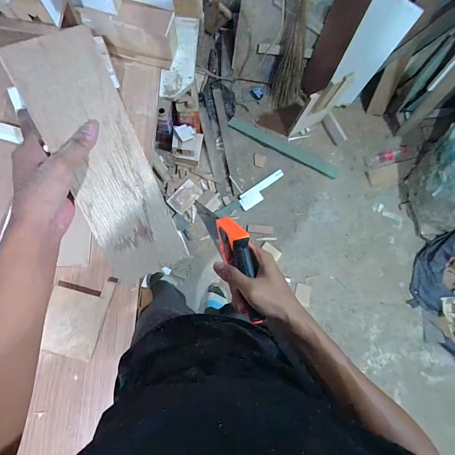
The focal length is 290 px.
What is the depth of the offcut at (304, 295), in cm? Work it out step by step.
Opposite edges: (303, 283), (303, 306)
True size ≈ 11.7 cm
Size in pixels = 306 - 283 = 23 px
Distance = focal length * true size / size in pixels = 290 * 11.7 / 23 = 147.5 cm
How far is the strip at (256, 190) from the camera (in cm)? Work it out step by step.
Opposite edges: (239, 204), (283, 175)
True size ≈ 27.2 cm
Size in pixels = sqrt((283 - 239)^2 + (204 - 175)^2) = 53 px
Distance = focal length * true size / size in pixels = 290 * 27.2 / 53 = 148.8 cm
